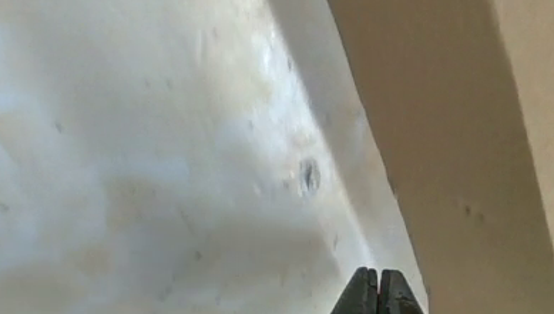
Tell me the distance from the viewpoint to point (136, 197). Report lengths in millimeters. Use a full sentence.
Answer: The distance from the camera to point (136, 197) is 137 millimeters.
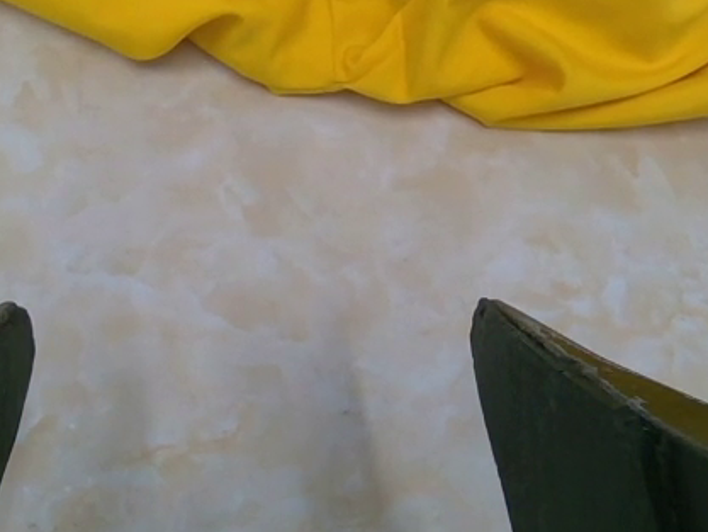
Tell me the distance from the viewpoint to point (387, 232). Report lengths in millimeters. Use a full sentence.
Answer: The distance from the camera to point (387, 232) is 251 millimeters.
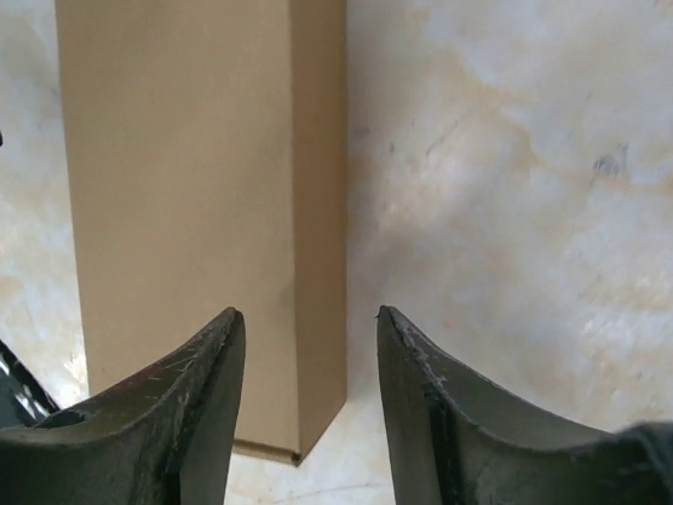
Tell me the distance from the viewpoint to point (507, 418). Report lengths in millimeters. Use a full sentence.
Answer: The distance from the camera to point (507, 418) is 75 millimeters.
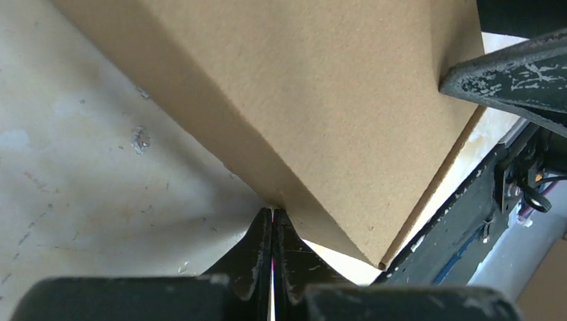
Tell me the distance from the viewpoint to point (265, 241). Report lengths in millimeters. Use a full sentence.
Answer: The distance from the camera to point (265, 241) is 105 millimeters.
